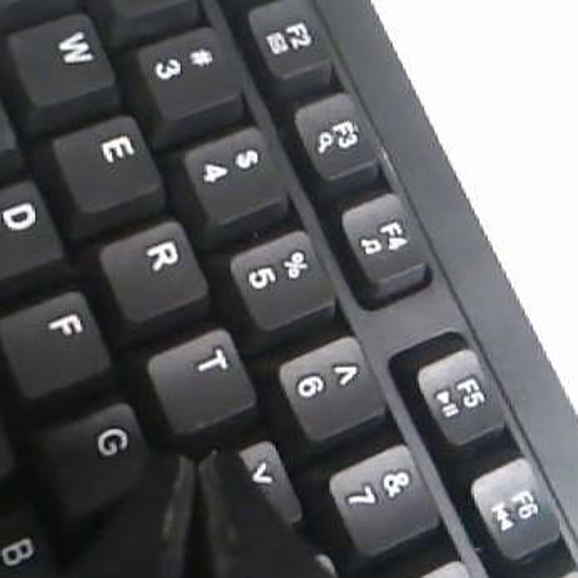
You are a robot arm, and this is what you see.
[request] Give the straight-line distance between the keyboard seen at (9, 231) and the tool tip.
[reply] 5.7 cm
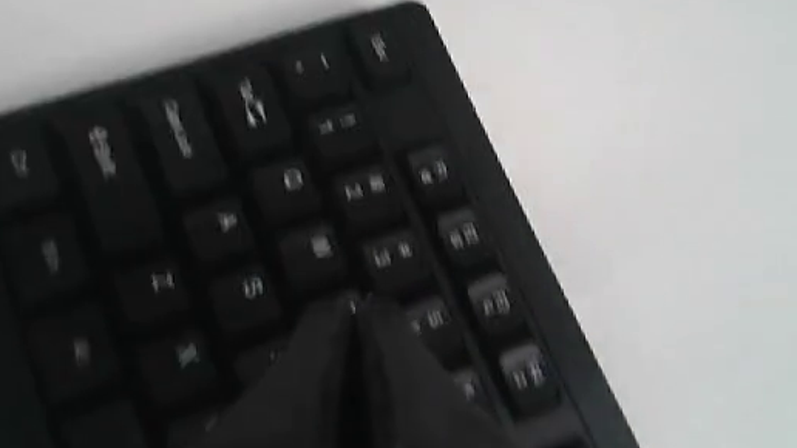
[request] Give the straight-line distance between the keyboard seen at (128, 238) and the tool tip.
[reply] 8.0 cm
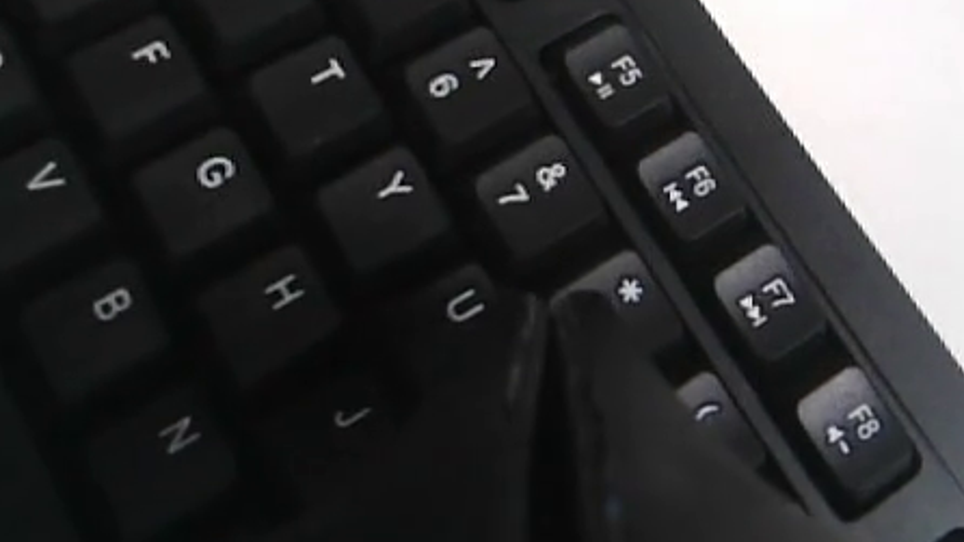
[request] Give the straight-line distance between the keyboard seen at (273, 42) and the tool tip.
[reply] 6.6 cm
